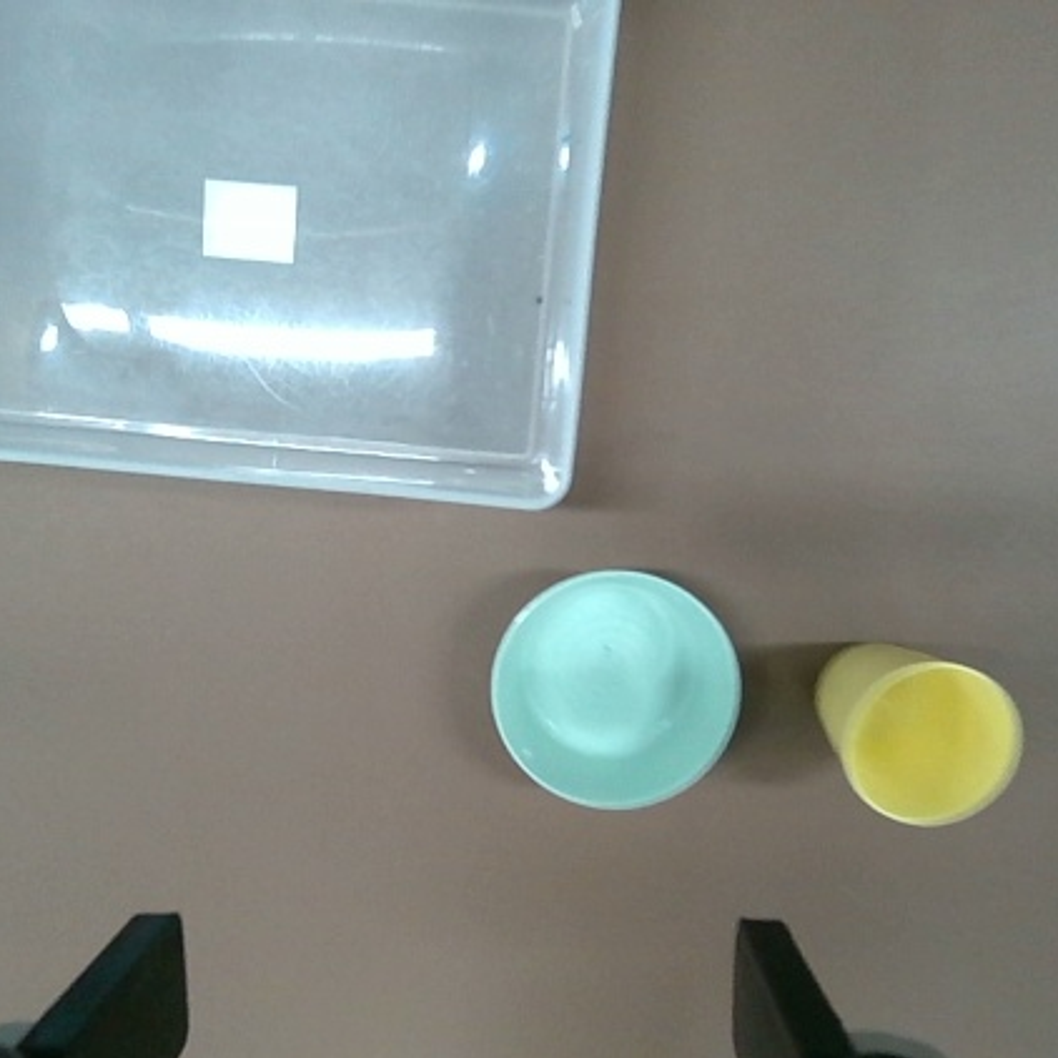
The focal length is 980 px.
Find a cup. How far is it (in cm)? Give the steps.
Location: (918, 733)
Edge pixels: (818, 706), (1014, 768)
Size in pixels = sqrt((1014 - 818)^2 + (768 - 706)^2) = 206 px
Actual size ≈ 9.3 cm
Distance from the camera = focal length * actual size / size in pixels = 980 * 9.3 / 206 = 44.2 cm
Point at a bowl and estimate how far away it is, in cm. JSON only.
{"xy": [612, 690], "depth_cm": 51.5}
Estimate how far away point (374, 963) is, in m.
0.550
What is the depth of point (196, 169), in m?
0.466
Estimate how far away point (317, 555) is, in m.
0.504
